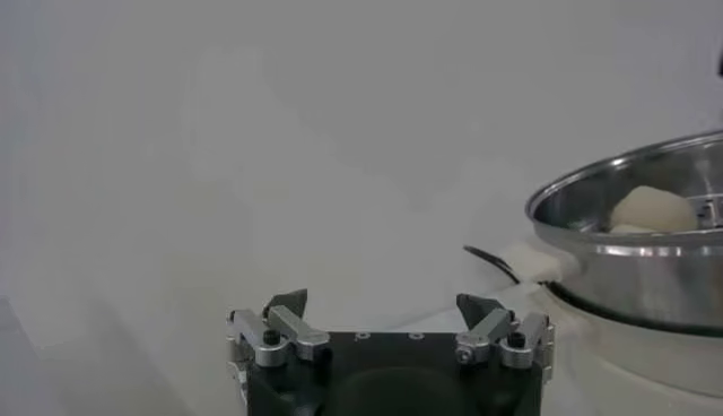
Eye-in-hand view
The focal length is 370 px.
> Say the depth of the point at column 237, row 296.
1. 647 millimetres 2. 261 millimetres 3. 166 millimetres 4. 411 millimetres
1
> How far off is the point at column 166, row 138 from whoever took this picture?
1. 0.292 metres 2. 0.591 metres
2
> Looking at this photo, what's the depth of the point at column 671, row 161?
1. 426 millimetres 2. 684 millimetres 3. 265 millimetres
1
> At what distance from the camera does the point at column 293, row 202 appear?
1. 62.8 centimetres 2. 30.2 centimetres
1
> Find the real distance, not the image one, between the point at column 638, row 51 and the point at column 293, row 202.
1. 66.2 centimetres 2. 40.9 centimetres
1
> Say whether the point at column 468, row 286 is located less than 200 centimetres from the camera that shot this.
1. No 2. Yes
2
